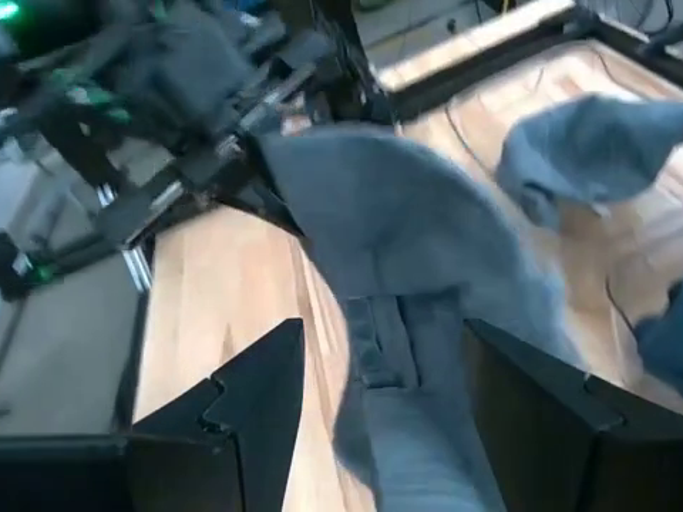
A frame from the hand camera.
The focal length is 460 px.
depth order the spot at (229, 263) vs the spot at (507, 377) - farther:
spot at (229, 263)
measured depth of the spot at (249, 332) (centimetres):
54.9
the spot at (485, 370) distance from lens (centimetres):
9.0
